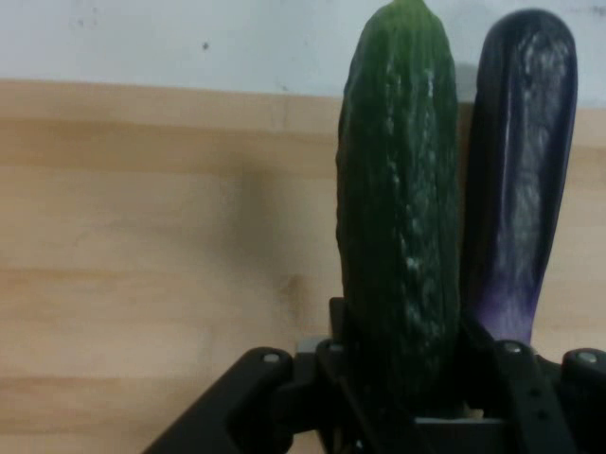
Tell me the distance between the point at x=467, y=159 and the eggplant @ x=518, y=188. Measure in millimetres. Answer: Roughly 37 mm
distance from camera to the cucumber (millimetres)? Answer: Roughly 138 mm
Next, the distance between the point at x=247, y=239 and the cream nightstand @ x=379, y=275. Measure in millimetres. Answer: I can't tell, because I don't see any cream nightstand.
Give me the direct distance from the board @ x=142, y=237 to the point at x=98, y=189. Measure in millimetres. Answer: Roughly 32 mm
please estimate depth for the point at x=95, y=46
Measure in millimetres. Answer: Roughly 303 mm
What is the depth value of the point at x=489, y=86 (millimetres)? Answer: Roughly 274 mm
